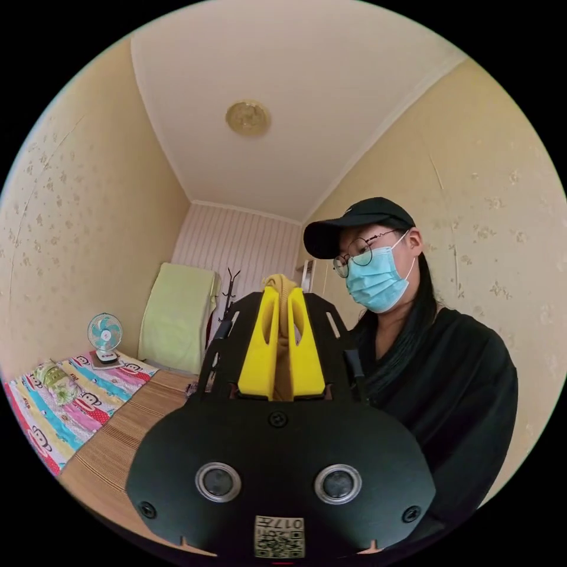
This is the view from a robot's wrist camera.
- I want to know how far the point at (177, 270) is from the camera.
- 2.59 m.
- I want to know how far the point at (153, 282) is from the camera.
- 2.35 m.
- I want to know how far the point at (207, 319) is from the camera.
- 2.81 m.
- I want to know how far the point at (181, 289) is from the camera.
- 2.58 m.
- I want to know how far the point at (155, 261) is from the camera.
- 2.27 m.
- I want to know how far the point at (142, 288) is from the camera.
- 2.06 m.
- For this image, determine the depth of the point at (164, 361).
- 2.25 m.
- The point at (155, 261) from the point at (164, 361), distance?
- 1.71 m.
